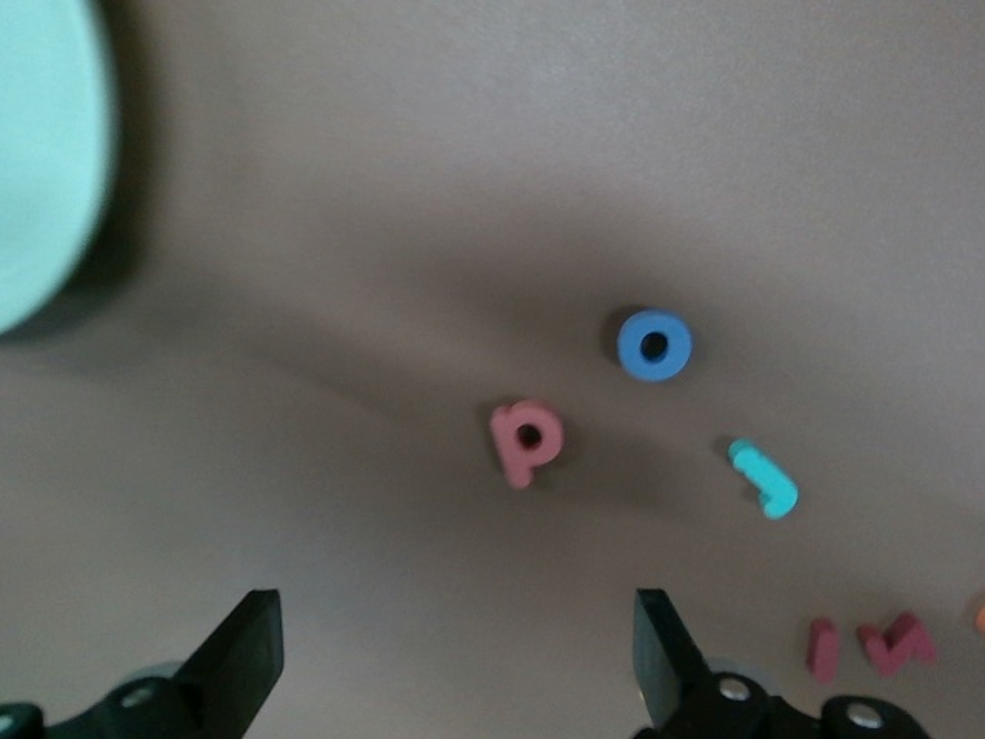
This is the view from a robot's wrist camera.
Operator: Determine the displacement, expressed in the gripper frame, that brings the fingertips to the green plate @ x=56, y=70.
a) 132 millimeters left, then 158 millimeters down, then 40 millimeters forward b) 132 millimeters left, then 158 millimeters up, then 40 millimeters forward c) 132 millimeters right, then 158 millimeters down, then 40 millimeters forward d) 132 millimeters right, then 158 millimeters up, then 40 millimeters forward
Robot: b
